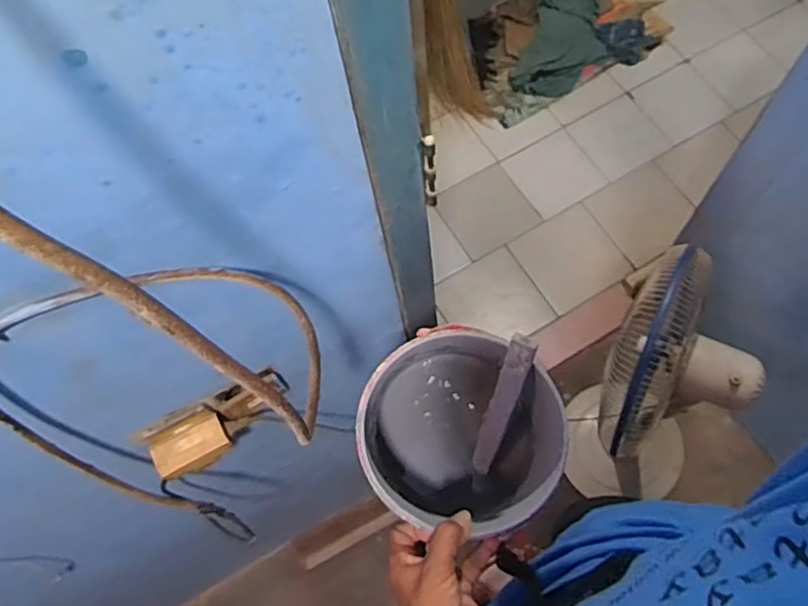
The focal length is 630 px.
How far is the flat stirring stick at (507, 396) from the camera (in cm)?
58.6
